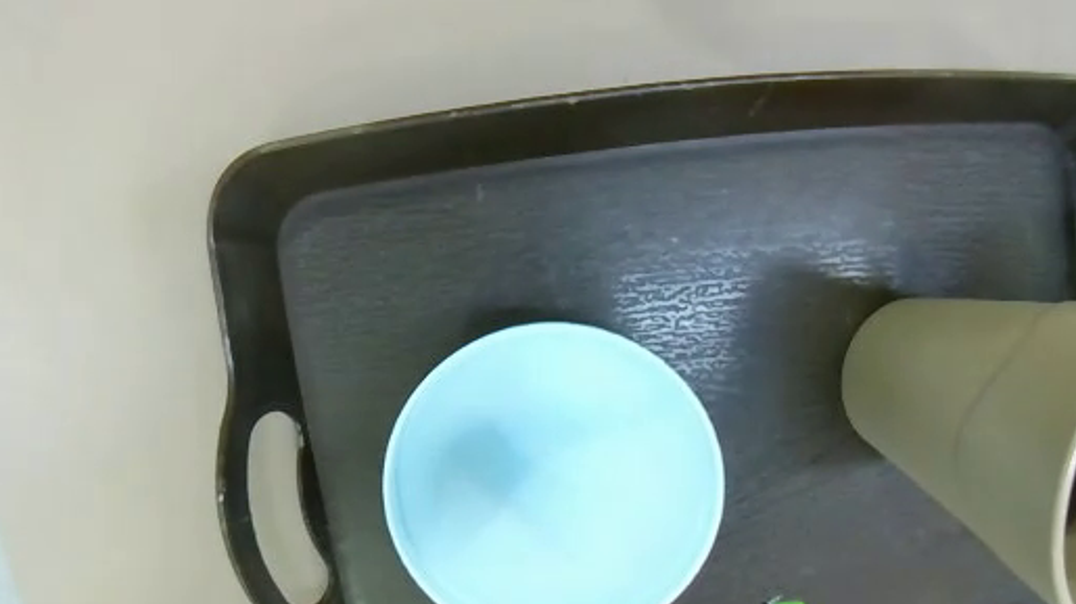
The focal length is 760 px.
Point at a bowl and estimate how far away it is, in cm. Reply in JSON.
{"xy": [554, 483], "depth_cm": 28.4}
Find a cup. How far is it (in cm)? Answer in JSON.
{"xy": [1012, 458], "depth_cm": 15.8}
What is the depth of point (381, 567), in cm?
31.3
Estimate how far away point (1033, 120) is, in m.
0.270
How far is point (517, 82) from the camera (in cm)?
28.1
